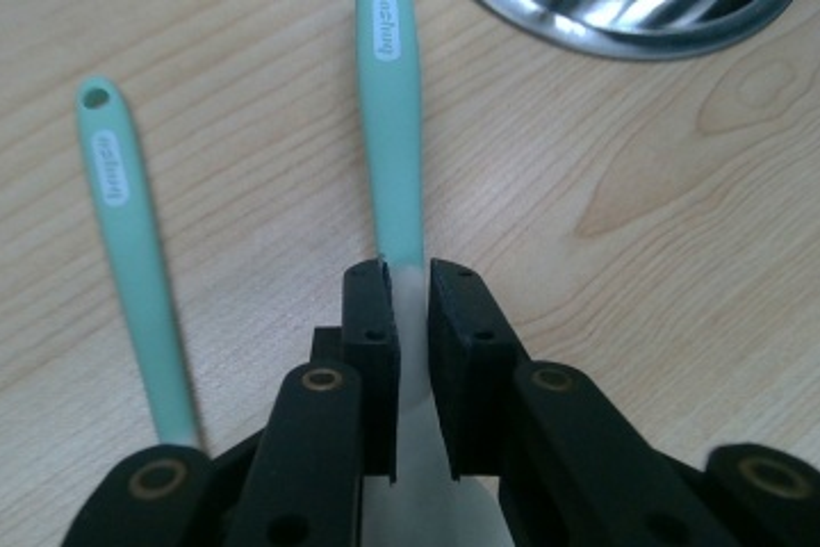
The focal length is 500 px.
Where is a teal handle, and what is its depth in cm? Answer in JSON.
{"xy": [108, 140], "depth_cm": 13.9}
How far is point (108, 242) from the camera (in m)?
0.133
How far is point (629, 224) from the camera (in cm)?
14.6
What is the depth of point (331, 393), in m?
0.069
